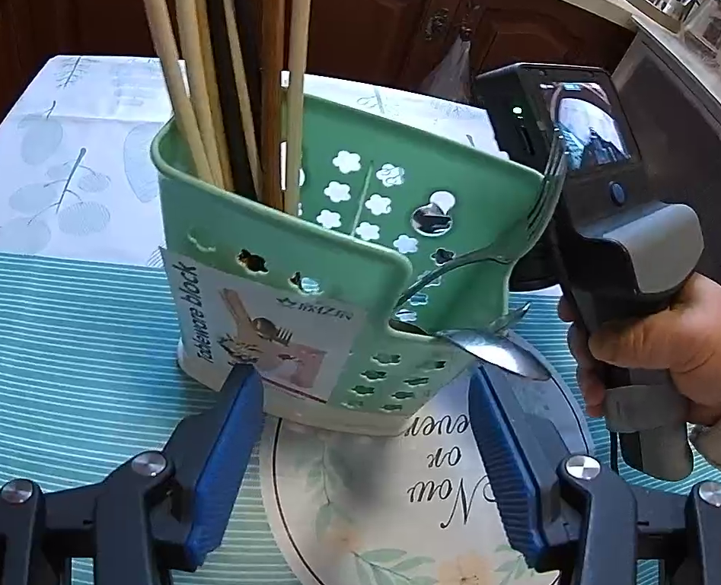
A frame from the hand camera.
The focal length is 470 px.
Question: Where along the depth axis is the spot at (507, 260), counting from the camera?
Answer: 0.174 meters from the camera.

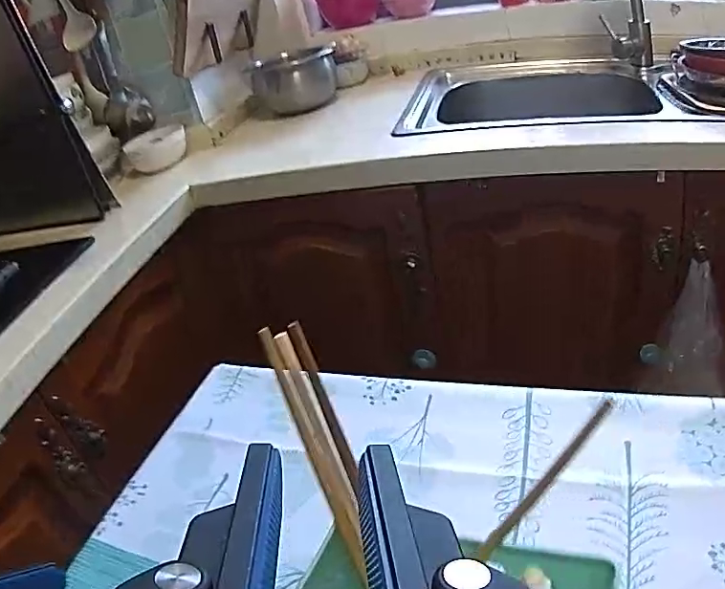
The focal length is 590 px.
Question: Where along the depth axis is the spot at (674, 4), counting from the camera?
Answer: 1.017 meters from the camera.

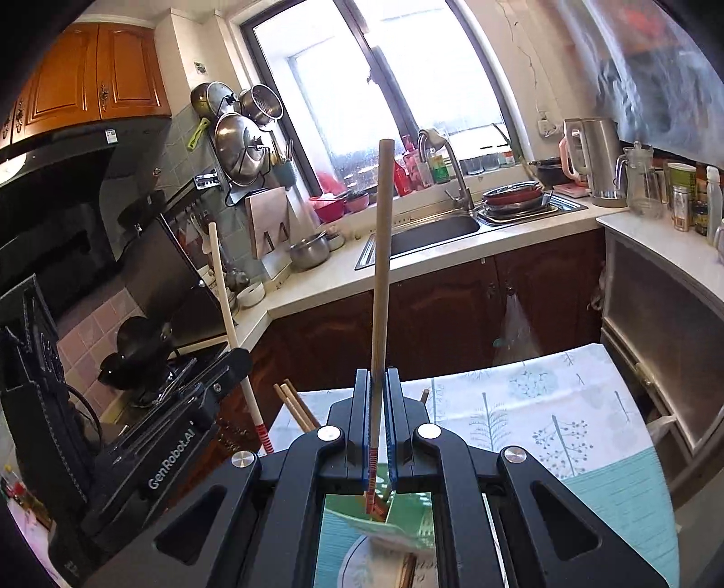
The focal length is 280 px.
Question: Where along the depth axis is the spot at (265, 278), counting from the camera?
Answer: 1.032 meters from the camera.

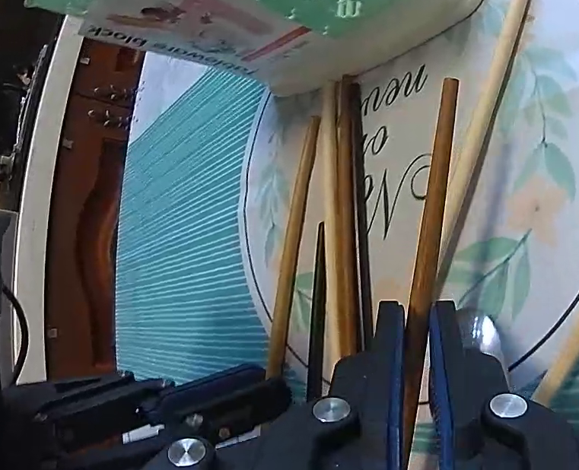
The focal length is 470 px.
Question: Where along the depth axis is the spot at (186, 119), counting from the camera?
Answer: 0.347 meters from the camera.

